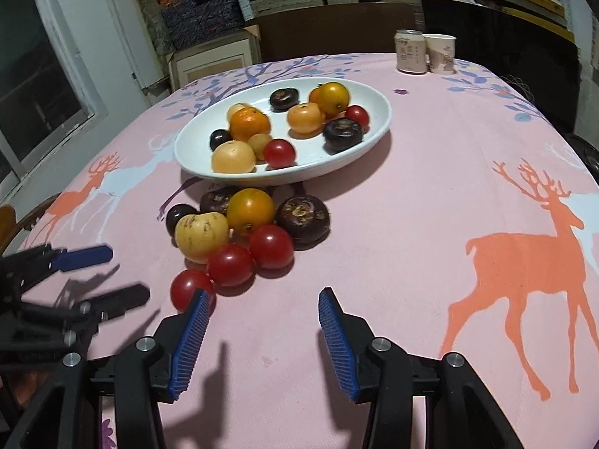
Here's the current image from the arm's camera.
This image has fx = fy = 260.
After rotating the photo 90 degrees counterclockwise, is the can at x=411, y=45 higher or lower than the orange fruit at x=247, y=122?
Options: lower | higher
higher
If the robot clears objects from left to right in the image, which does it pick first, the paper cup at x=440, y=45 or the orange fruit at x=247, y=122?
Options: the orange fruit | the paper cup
the orange fruit
